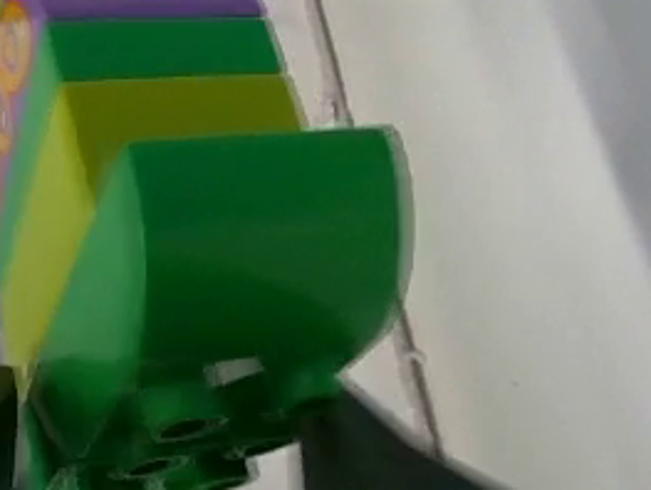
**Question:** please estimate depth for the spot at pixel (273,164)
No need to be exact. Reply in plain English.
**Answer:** From where the picture was taken, the spot at pixel (273,164) is about 10 cm away.

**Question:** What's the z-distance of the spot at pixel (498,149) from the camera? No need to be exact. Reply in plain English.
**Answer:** The picture puts the spot at pixel (498,149) at a depth of 29 cm.

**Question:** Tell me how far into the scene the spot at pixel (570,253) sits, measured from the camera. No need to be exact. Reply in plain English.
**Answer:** The picture puts the spot at pixel (570,253) at a depth of 26 cm.

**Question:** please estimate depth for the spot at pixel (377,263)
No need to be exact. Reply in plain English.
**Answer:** The spot at pixel (377,263) appears at a camera distance of 10 cm.

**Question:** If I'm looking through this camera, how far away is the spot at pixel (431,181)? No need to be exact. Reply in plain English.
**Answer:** The distance from the camera to the spot at pixel (431,181) comes out to 32 cm.

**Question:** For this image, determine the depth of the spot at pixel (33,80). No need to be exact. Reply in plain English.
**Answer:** The spot at pixel (33,80) lies at roughly 12 cm from the camera.

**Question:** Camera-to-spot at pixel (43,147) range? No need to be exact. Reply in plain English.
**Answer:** The distance from the camera to the spot at pixel (43,147) is 12 cm.

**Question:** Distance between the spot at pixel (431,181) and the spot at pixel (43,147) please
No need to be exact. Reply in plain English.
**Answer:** In the real scene, the spot at pixel (431,181) and the spot at pixel (43,147) are separated by 22 cm, point to point.

